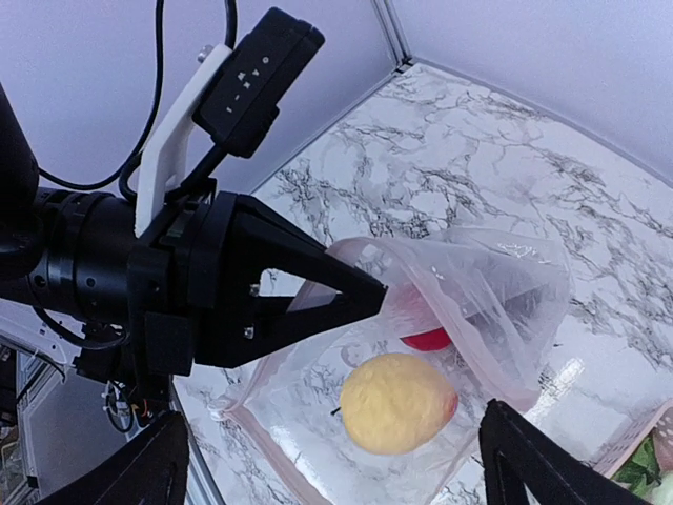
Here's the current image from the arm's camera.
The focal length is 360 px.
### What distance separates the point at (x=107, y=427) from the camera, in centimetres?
50 cm

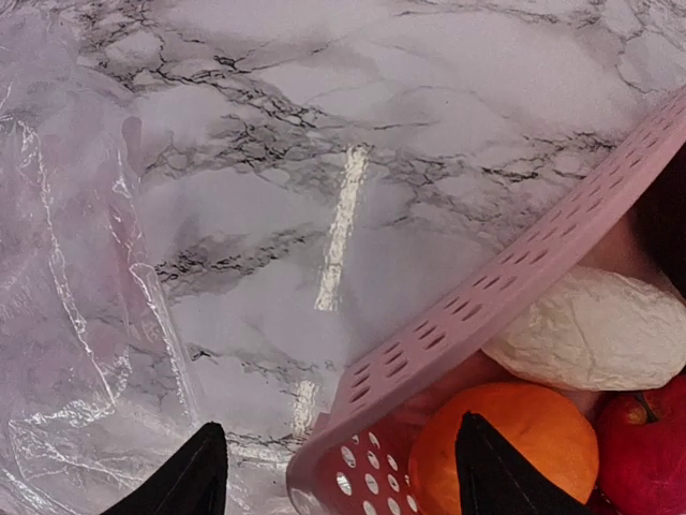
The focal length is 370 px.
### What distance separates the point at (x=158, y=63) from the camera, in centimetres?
18 cm

